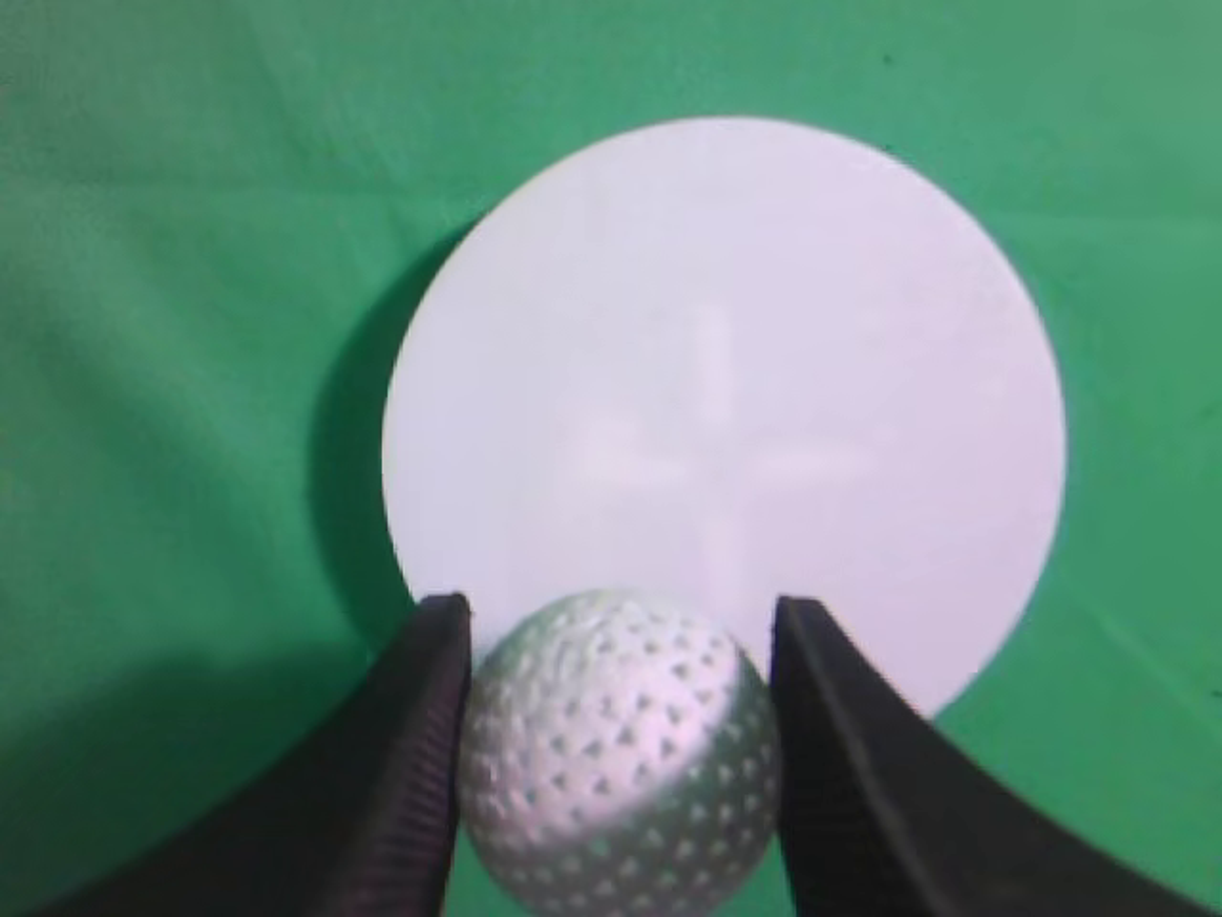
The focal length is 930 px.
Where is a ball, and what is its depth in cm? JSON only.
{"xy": [623, 755], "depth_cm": 10.0}
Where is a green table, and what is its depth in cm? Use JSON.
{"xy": [153, 289], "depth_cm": 18.3}
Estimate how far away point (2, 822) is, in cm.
20.1
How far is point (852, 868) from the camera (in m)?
0.080
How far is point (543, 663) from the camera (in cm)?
10.7
